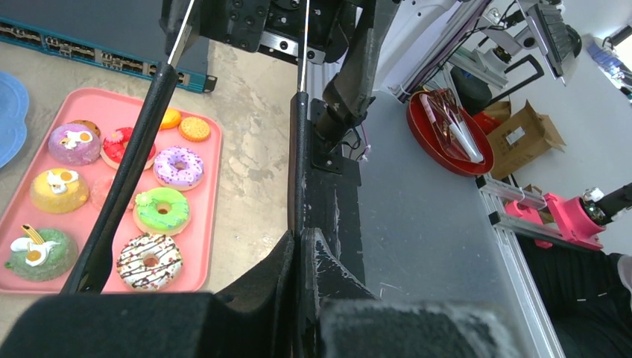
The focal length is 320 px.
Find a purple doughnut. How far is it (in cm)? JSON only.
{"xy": [178, 165], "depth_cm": 46.5}
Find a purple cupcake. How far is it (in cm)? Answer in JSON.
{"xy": [73, 141], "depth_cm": 39.8}
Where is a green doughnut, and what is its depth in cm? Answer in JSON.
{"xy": [161, 197], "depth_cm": 41.9}
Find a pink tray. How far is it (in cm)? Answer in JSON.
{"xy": [99, 106], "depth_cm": 47.9}
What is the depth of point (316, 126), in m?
0.657
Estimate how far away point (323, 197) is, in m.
0.585
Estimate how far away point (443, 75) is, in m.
1.190
